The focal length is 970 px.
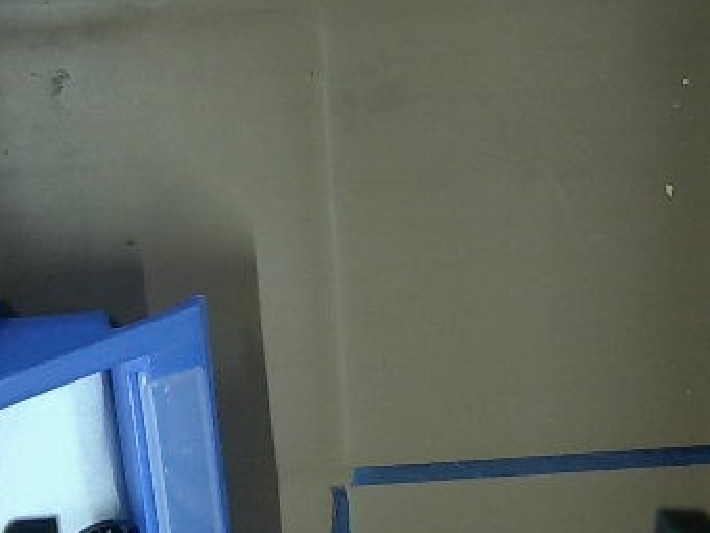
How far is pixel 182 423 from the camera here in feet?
1.34

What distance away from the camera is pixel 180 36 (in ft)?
1.40

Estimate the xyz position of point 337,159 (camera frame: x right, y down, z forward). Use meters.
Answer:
(-0.008, -0.050, 0.449)

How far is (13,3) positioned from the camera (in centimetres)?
41.8

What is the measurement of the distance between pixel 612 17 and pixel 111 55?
0.23 metres

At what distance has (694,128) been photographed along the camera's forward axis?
1.493 feet

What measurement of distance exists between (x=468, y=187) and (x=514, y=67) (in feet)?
0.19

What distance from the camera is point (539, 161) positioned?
45.5cm

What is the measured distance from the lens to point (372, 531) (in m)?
0.51

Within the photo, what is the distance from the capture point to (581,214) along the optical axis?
464 millimetres

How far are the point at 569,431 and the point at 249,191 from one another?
0.654 feet

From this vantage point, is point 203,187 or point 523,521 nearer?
point 203,187

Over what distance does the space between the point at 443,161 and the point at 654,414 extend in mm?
167

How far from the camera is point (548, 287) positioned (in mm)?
473

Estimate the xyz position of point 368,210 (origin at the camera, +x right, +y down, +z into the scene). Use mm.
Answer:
(6, -27, 457)

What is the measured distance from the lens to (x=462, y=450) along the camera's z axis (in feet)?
1.63

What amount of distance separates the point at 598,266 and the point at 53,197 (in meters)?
0.26

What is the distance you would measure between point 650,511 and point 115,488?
0.27 meters

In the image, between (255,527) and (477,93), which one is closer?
(477,93)

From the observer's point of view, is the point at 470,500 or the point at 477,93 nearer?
the point at 477,93

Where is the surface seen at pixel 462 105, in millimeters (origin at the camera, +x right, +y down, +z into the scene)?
(49, -74, 445)
